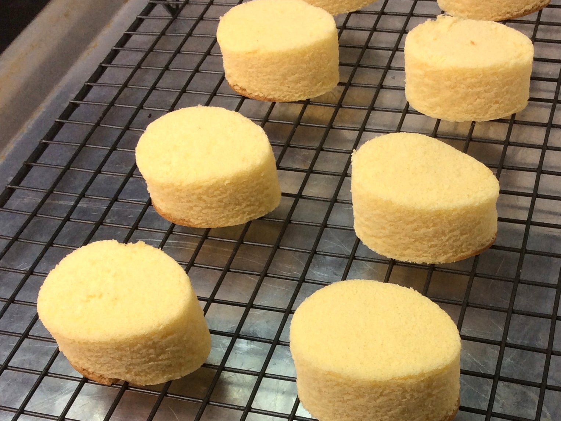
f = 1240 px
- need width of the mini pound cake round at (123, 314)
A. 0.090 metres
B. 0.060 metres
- B. 0.060 metres
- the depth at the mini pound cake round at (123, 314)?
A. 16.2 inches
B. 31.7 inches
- A. 16.2 inches
